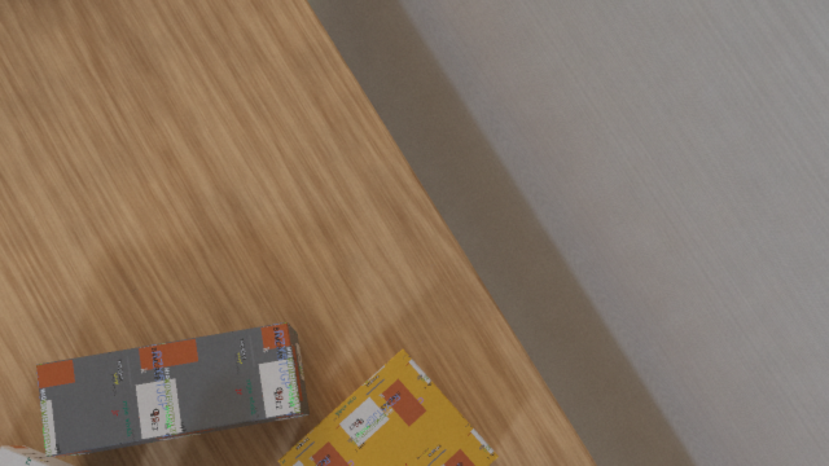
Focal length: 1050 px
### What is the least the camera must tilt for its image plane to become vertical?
Roughly 79°

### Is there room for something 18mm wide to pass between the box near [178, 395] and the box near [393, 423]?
No

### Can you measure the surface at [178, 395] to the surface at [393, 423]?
Roughly 135mm

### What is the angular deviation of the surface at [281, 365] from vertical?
Roughly 90°

